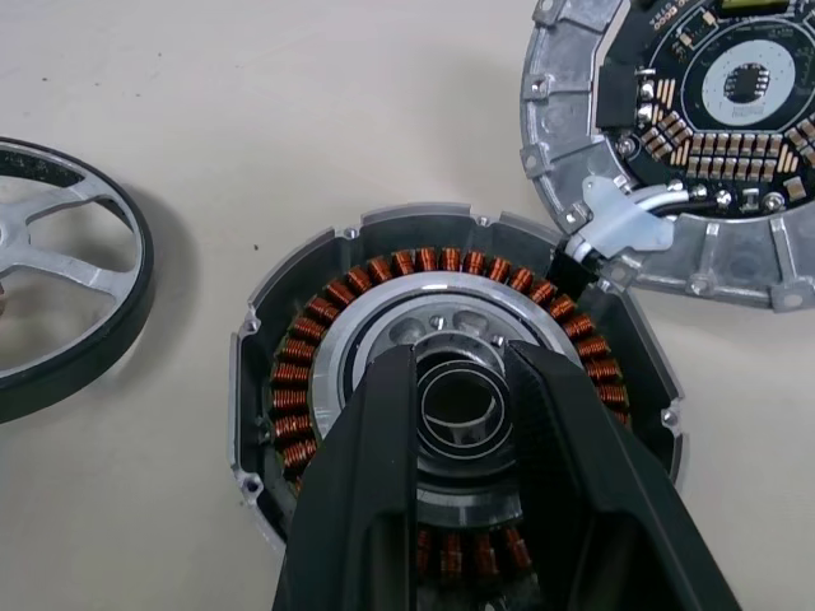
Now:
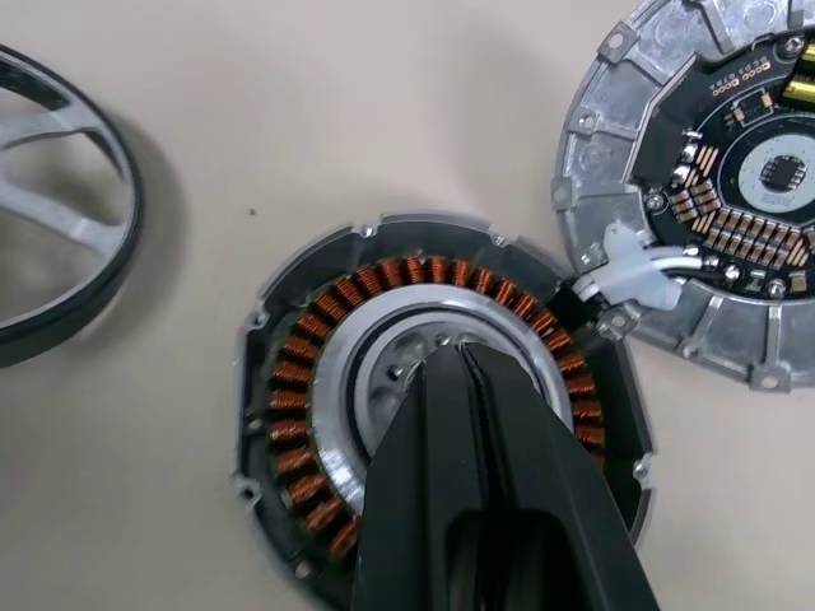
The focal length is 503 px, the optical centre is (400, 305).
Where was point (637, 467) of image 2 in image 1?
[665, 416]
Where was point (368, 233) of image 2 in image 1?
[353, 235]
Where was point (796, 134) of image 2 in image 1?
[748, 41]
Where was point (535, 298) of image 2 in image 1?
[532, 271]
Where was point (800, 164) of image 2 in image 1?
[761, 69]
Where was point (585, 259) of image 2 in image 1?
[570, 218]
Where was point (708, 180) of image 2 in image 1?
[673, 111]
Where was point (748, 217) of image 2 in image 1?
[723, 135]
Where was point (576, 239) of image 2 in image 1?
[557, 202]
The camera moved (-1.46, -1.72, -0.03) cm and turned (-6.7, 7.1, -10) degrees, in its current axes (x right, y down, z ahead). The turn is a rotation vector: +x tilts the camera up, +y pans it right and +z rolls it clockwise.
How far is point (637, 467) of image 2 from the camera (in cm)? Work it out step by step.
Match in image 1: (665, 416)
Lens distortion: small
Without the rotation = (665, 416) rotated by (6.7, -7.1, 10) degrees = (569, 387)
Parallax in y = 387 - 467 = -80 px
Pixels from centre = 387 - 305 = 82 px
Depth = (focal length · move down - pixels from centre · move ahead) / parallax = (503 · (-1.72) - 82 · (-0.03)) / (-80) = (-865.16 - (-2.46)) / (-80) = -862.7 / (-80) = 10.8 cm
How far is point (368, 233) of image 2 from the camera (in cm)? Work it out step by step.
Match in image 1: (353, 235)
Lens distortion: small
Without the rotation = (353, 235) rotated by (6.7, -7.1, 10) degrees = (306, 159)
Parallax in y = 159 - 233 = -74 px
Pixels from centre = 159 - 305 = -146 px
Depth = (focal length · move down - pixels from centre · move ahead) / parallax = (503 · (-1.72) - (-146) · (-0.03)) / (-74) = (-865.16 - 4.38) / (-74) = -869.54 / (-74) = 11.8 cm
